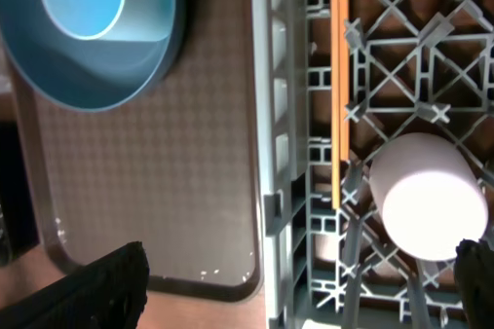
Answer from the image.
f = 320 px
How should I move, left or right, to get my gripper in line with the light blue cup? Format: JSON -> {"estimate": "left"}
As the gripper's camera sees it, which way, up or down, to aim at the light blue cup? Format: JSON -> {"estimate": "up"}
If the hand keeps moving straight where it points, how far until the fingertips are level with the light blue cup? Answer in centimetres. Format: JSON -> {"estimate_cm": 20.2}
